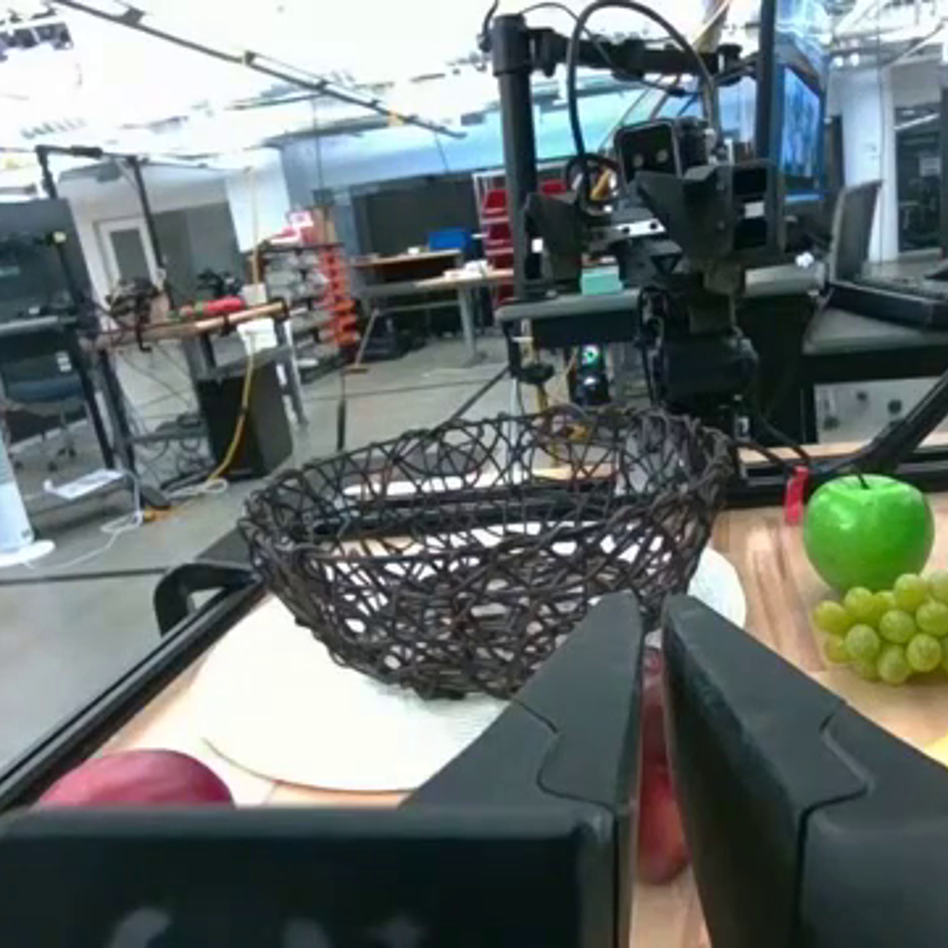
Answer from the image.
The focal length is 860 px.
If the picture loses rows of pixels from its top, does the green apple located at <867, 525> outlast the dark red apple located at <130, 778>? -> No.
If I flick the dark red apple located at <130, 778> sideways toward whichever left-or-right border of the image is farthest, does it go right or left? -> Right.
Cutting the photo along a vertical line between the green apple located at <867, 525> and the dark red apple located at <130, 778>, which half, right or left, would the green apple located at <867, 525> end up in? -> Right.
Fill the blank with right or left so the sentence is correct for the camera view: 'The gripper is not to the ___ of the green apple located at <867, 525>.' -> Right.
